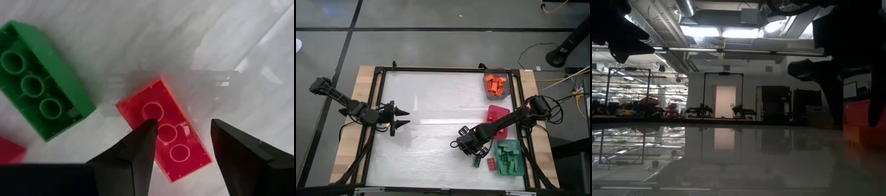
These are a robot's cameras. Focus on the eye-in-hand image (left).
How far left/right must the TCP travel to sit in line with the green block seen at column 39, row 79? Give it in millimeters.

left by 77 mm

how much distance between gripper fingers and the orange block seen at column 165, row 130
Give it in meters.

0.010 m

